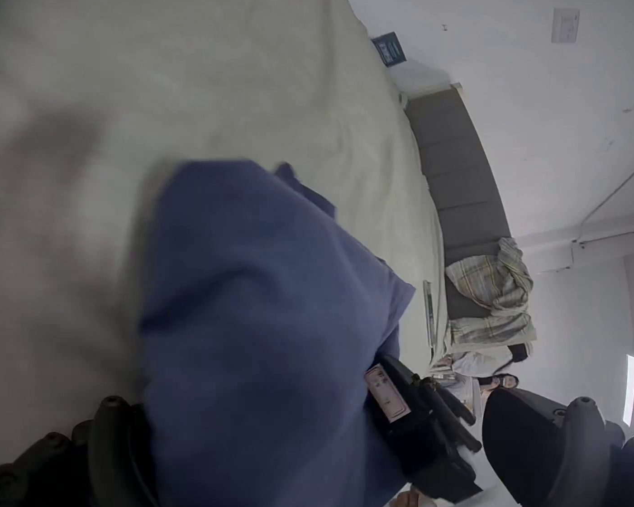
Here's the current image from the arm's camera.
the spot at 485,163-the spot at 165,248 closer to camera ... spot at 165,248
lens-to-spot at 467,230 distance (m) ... 0.811
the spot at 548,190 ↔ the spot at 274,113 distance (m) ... 3.162
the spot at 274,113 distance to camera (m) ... 0.150
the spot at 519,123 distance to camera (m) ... 1.195
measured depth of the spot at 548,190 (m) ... 1.974
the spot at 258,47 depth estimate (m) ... 0.137
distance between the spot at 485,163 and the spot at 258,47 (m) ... 1.004
